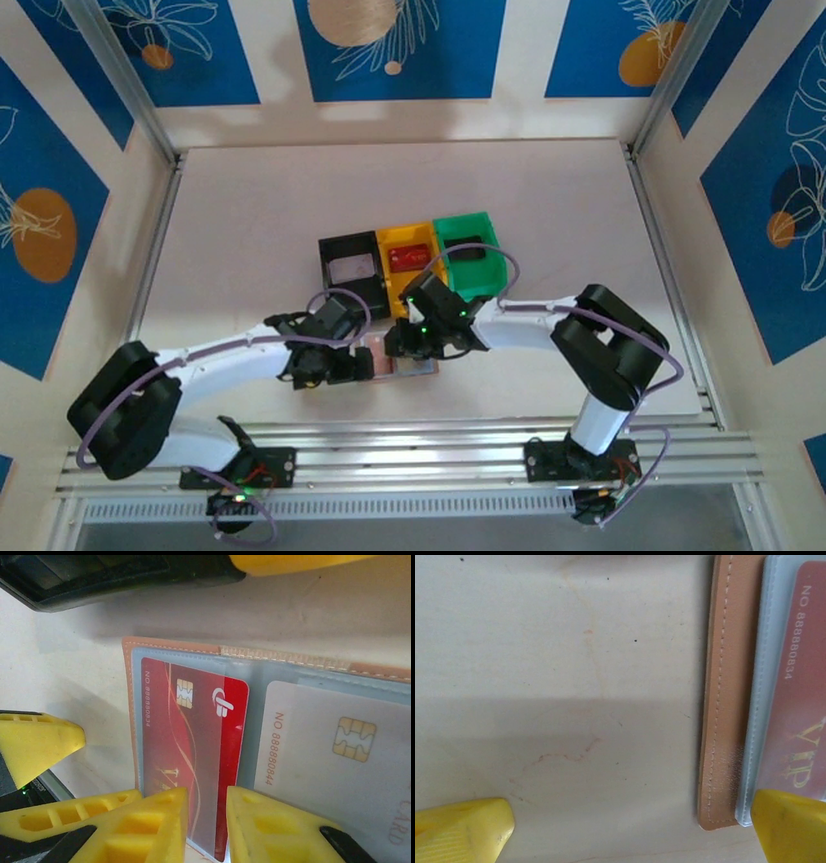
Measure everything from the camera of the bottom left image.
Prompt: From the fingertips, how far forward (along the gripper axis) is the red card @ column 193, row 735, in m?
Response: 0.020 metres.

Prompt: Work out whether, in its camera frame, the gripper shifts up or down to point straight at the red card @ column 193, row 735.
(1) up (2) down
Response: 1

